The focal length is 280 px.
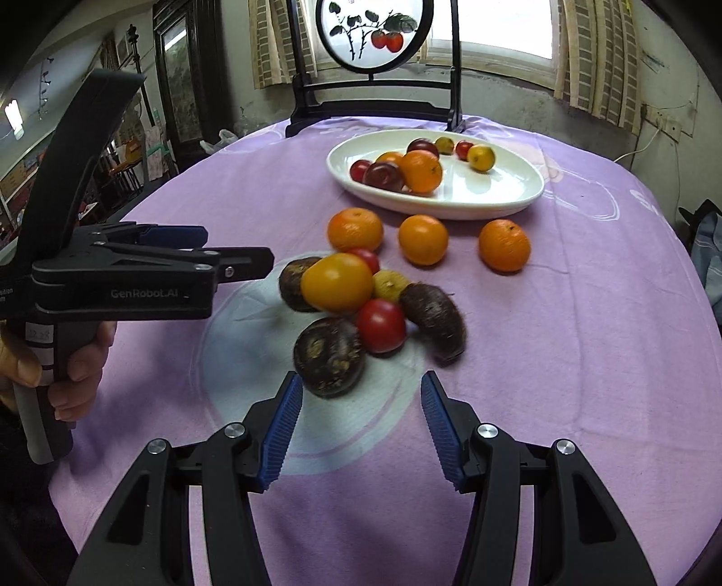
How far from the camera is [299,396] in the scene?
0.385 feet

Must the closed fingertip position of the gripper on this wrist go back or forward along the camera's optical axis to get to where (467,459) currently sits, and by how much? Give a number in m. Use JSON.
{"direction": "back", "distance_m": 0.061}

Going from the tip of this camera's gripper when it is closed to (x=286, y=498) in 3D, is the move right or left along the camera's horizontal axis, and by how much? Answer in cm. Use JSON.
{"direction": "left", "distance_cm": 3.9}

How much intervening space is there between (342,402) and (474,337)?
0.089m

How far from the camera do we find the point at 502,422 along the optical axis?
4.99 inches

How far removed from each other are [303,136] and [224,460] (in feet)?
1.841

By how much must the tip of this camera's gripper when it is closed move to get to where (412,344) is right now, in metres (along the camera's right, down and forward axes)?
(0.029, -0.014, 0.037)

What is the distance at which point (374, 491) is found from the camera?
0.112m

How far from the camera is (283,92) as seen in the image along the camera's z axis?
1066 millimetres

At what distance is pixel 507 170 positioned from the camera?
29.6 cm

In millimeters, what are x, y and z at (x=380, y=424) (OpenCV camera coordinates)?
(9, 61, 135)

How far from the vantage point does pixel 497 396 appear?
0.450 ft

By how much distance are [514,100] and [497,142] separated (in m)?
0.673

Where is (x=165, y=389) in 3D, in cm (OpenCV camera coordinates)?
(-13.9, 5.8, 15.3)

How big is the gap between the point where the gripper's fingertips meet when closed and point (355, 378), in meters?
0.012

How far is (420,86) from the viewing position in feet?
1.261

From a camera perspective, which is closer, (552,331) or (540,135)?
(552,331)

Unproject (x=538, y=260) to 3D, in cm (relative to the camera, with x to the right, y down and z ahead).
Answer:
(15.2, -4.0, 20.4)

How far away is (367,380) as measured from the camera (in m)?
0.153

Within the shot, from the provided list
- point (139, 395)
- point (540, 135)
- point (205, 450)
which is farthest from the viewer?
point (540, 135)

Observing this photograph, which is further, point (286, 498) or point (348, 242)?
point (348, 242)

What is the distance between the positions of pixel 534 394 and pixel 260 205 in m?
0.322

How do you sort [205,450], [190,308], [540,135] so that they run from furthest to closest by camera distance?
[540,135]
[190,308]
[205,450]

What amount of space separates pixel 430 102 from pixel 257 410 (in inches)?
47.57

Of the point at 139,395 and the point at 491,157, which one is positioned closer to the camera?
the point at 139,395

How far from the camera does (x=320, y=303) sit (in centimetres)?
15.7

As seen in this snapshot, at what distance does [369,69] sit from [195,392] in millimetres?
588
